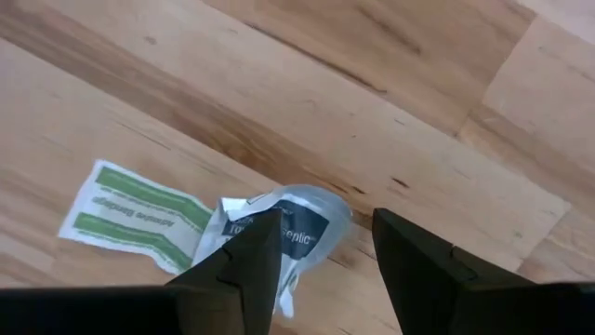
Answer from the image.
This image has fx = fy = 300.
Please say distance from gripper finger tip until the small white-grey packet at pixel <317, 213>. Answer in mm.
6 millimeters
